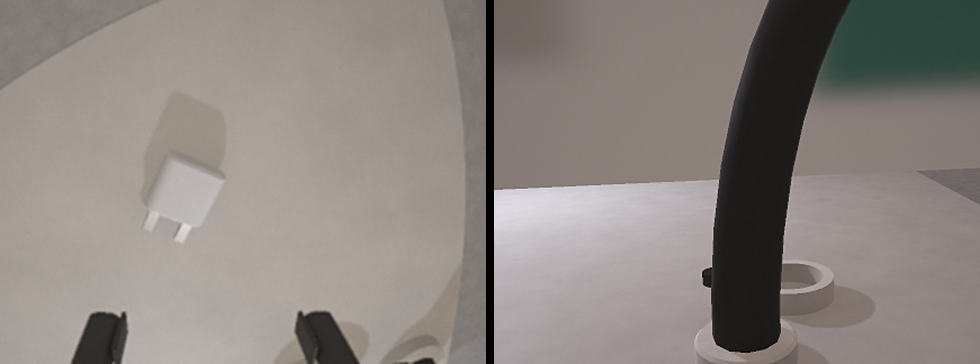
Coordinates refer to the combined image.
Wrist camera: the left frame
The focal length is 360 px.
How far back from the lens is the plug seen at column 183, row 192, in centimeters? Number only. 21.0
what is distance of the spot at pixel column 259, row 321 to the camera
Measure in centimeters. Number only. 28.5
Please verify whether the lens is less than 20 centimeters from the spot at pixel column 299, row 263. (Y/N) N
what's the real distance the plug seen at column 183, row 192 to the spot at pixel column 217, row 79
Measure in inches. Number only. 2.7
